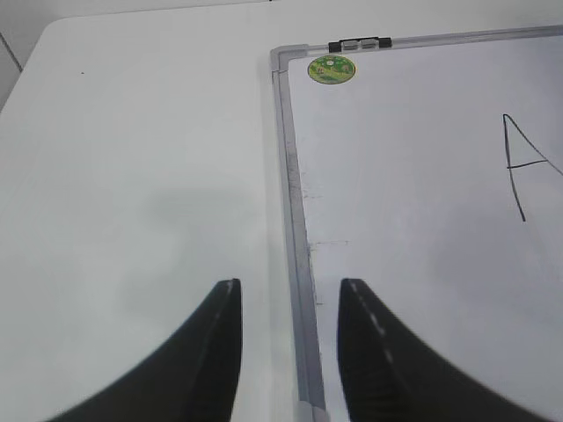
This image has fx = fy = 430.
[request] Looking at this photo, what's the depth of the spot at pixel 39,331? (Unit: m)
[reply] Approximately 0.33 m.
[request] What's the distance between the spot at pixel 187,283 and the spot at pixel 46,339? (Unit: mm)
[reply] Approximately 110 mm.
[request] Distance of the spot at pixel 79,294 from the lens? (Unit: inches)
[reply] Approximately 14 in.
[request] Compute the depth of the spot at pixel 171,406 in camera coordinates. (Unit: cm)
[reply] Approximately 6 cm.
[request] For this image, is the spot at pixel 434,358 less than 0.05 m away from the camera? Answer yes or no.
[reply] No.
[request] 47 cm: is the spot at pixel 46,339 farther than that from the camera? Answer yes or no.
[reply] No.
